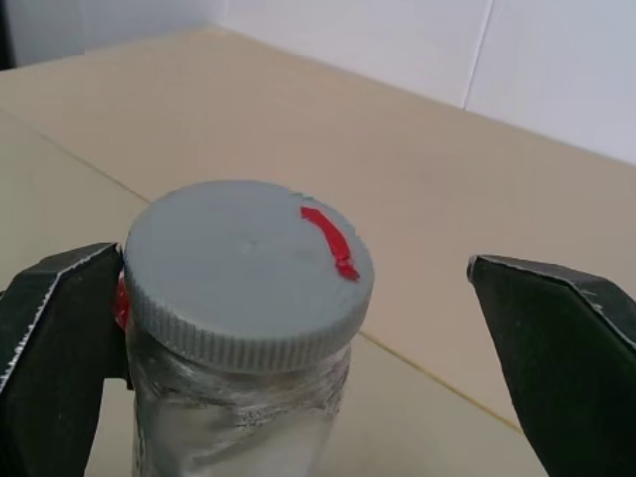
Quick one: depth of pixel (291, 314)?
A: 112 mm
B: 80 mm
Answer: B: 80 mm
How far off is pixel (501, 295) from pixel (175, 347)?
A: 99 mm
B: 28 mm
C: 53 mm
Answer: C: 53 mm
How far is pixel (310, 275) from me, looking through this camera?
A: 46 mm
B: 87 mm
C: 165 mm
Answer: B: 87 mm
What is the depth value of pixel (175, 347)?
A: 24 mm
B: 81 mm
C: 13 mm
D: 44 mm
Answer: B: 81 mm
